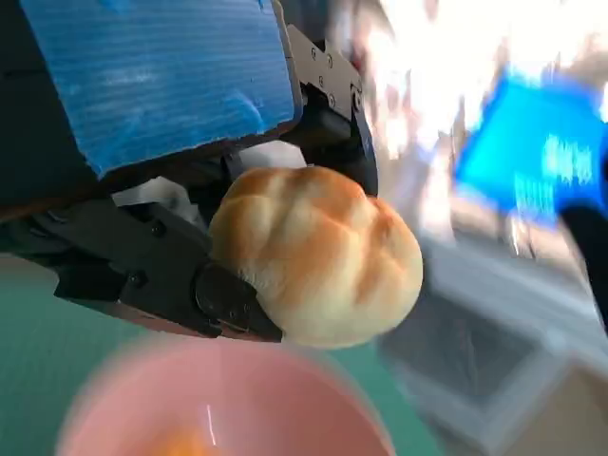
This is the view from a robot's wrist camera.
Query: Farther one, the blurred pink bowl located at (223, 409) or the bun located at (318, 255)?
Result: The blurred pink bowl.
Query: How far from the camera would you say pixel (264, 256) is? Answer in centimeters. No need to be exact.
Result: 11 cm.
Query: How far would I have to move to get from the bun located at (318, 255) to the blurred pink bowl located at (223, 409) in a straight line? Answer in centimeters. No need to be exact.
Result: 21 cm.
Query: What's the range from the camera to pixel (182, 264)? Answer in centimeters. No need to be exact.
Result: 9 cm.
